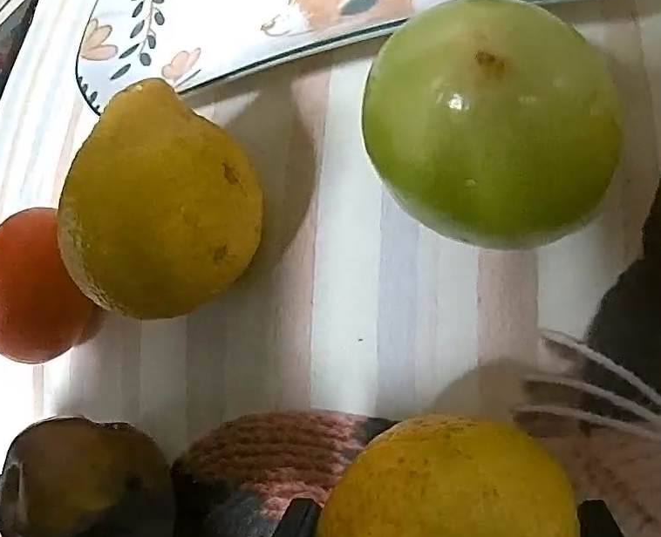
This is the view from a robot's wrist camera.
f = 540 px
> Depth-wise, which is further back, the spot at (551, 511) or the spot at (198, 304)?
The spot at (198, 304).
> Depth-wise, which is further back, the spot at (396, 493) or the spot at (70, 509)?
The spot at (70, 509).
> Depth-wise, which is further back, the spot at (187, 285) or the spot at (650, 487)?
The spot at (187, 285).
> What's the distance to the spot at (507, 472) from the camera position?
About 8.7 centimeters.
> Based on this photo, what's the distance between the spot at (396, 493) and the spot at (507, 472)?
About 2.0 centimeters.
